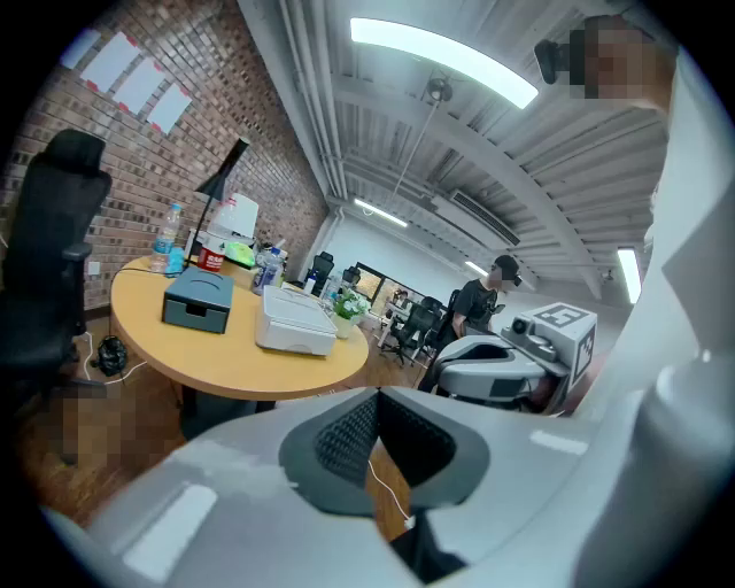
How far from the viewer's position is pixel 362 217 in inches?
137.74

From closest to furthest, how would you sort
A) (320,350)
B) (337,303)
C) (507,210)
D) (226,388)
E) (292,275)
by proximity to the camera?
(226,388) < (320,350) < (337,303) < (507,210) < (292,275)

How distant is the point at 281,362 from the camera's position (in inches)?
13.81

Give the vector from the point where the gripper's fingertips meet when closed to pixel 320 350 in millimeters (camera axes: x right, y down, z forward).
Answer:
(-141, 94, 327)

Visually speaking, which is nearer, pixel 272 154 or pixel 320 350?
pixel 320 350

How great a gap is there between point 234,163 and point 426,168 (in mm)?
2542

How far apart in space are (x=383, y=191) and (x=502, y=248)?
7.869ft

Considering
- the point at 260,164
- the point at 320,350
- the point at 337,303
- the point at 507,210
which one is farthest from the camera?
the point at 507,210

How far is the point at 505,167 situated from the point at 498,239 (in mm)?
1397

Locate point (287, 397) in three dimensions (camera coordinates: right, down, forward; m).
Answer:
(-0.158, 0.195, 0.282)

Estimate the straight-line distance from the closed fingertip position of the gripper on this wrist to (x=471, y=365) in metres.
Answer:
0.081

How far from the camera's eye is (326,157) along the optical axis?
2.189 meters

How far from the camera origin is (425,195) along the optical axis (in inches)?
97.26

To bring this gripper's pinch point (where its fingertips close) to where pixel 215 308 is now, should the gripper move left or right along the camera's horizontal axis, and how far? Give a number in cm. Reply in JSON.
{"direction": "left", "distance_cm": 33.4}

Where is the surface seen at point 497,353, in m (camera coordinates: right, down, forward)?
(0.140, 0.064, 0.161)

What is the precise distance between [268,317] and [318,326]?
0.127 m

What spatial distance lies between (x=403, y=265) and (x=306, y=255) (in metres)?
2.234

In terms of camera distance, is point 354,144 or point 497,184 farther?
point 354,144

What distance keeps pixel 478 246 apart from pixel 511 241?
0.767m

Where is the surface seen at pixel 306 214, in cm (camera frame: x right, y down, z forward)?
(-118.7, -148.1, 288.0)

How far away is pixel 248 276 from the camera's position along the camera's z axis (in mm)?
603

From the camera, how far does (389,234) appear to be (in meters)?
3.735

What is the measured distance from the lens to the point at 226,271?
56.4cm

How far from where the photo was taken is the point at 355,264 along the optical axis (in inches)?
148.28

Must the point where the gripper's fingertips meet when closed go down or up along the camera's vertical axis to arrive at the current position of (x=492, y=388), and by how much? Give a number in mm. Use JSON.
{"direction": "down", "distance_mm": 25}

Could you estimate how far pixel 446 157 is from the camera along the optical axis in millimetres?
1785

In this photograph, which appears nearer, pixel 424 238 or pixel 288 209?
pixel 288 209
